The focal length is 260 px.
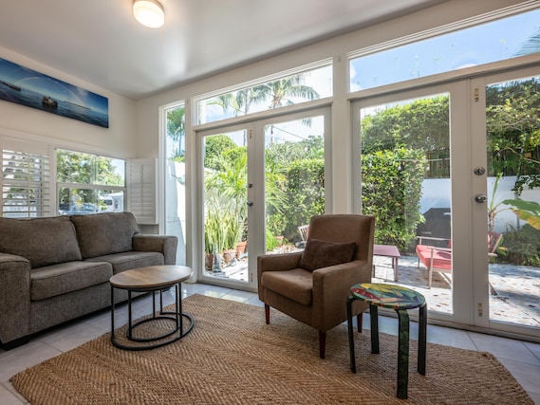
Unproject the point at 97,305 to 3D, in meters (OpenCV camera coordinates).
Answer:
(-1.54, 0.92, 2.24)

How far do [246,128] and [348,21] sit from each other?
141 centimetres

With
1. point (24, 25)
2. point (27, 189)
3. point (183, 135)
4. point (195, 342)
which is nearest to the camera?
point (195, 342)

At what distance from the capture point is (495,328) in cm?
207

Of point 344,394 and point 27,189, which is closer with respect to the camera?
point 344,394

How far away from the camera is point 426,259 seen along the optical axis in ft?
7.57

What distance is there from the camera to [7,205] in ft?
8.12

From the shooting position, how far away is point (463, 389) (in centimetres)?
145

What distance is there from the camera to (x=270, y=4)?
2075 mm

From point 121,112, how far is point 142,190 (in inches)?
46.7

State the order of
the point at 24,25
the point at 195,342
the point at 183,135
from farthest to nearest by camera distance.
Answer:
the point at 183,135, the point at 24,25, the point at 195,342

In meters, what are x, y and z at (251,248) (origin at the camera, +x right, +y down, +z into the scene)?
(-0.23, 0.53, 3.02)

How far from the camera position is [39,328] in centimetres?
185

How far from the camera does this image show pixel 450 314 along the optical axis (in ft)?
7.22

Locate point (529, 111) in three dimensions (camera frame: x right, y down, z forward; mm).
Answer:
(1887, -666, 2002)

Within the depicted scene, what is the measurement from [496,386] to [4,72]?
4.64m

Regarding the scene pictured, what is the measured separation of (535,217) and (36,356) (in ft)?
11.9

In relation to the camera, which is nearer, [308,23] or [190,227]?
[308,23]

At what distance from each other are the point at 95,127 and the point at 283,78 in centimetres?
252

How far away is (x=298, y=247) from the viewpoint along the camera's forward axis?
2814 millimetres

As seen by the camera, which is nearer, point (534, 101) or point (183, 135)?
point (534, 101)

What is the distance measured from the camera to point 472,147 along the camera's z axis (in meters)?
2.13

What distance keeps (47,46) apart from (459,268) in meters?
4.30
